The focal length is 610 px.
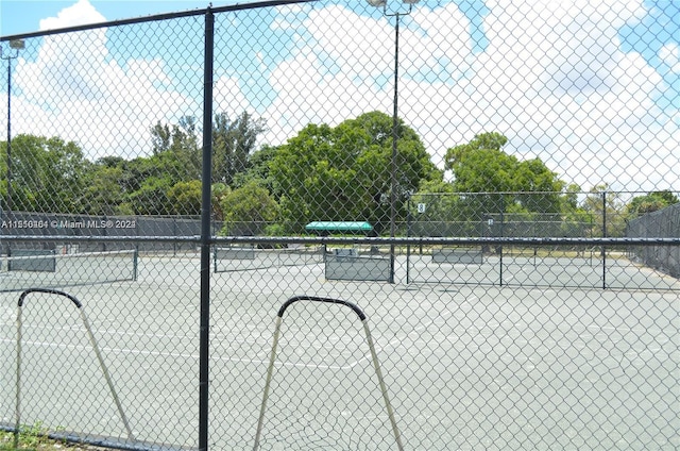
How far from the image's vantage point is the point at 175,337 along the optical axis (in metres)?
9.25

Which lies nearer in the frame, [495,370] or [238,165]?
[238,165]

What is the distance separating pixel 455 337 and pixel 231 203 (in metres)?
5.59

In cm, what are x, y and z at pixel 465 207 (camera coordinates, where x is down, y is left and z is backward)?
(-43, -307, -1495)

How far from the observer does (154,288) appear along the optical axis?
17.0 m

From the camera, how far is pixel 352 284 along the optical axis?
17484 mm

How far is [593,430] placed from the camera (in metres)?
5.07

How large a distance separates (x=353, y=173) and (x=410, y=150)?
0.47 metres

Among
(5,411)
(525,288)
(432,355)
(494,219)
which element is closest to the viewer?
(5,411)

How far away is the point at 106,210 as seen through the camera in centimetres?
559

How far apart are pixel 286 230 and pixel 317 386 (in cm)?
198

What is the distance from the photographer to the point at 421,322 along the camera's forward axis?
11.1m

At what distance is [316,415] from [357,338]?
3.90 metres

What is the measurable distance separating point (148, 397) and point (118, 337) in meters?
3.63

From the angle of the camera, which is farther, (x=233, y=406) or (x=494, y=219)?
(x=494, y=219)

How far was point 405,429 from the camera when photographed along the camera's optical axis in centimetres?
503

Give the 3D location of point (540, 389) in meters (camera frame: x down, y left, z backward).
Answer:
(1.72, -2.10, -6.43)

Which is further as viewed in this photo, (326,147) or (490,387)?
(490,387)

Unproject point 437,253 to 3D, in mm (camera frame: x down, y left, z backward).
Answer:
(905, -3125, -19734)

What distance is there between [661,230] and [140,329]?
16246mm

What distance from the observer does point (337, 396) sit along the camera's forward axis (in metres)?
6.03

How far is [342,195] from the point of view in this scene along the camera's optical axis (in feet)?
16.3

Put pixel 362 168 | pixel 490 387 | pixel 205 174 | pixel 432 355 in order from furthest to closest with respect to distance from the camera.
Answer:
pixel 432 355 → pixel 490 387 → pixel 362 168 → pixel 205 174
